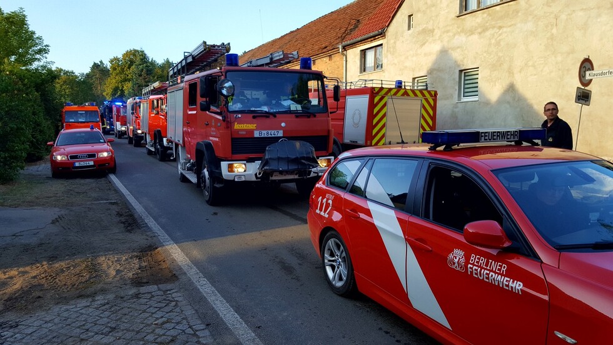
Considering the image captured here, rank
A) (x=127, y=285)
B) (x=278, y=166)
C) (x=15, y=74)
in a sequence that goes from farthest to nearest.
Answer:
(x=15, y=74) > (x=278, y=166) > (x=127, y=285)

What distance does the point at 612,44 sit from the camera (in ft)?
37.6

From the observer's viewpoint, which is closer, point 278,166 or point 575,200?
point 575,200

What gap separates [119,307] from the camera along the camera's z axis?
4410mm

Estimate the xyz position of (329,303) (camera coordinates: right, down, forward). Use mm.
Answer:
(228, 1277, 4461)

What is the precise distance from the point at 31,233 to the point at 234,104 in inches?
155

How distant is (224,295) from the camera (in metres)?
4.70

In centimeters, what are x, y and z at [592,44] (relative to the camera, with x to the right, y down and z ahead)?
(746, -334, 1196)

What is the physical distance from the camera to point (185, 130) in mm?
11547

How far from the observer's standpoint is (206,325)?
3986 mm

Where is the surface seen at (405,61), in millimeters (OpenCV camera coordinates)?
(4109, -4617, 19141)

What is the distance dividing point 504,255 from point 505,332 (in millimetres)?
435

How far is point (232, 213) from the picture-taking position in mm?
8766

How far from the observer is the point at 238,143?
850cm

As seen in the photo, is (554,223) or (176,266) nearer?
(554,223)

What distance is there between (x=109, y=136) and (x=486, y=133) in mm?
45386

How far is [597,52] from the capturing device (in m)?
11.9

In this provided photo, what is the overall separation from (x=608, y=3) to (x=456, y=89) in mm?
5641

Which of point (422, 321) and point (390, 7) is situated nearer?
point (422, 321)

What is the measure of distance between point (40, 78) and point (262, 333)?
28291mm

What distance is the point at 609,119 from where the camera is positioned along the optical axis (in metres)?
11.6

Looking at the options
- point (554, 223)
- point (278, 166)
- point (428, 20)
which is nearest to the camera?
point (554, 223)

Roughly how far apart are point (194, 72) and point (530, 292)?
1153cm
